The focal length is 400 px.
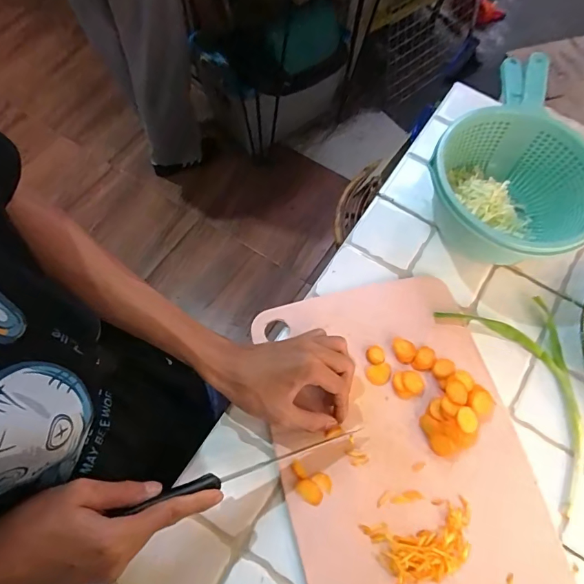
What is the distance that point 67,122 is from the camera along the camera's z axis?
1751 millimetres

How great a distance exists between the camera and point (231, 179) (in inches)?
65.87

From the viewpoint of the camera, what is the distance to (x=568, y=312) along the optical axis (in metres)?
0.467

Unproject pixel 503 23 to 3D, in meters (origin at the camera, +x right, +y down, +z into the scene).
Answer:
(1.088, -1.374, 2.137)

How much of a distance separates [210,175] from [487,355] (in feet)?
4.820

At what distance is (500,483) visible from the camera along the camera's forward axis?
37.8cm

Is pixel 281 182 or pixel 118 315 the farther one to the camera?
pixel 281 182

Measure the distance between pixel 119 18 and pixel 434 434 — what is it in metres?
1.253

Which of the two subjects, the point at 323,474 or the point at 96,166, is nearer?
the point at 323,474

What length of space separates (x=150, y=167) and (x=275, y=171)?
0.507 m

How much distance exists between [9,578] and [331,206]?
1.557m

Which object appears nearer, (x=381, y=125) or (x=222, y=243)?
(x=222, y=243)

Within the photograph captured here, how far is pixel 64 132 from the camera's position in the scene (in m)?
1.757

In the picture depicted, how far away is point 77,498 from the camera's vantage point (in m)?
0.276

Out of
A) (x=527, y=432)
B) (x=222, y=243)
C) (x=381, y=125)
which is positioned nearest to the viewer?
(x=527, y=432)

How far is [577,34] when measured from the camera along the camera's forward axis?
2084 mm

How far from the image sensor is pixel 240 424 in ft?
1.305

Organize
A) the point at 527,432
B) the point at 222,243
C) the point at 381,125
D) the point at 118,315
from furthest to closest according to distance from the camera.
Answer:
the point at 381,125 > the point at 222,243 > the point at 527,432 > the point at 118,315

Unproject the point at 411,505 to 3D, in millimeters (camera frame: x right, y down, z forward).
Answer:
(112, 199, 366)

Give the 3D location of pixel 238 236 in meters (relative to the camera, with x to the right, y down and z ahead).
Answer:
(-0.211, -0.217, 1.598)

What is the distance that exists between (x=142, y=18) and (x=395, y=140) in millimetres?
1138

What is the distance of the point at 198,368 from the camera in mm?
363

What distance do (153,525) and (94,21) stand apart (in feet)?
4.500
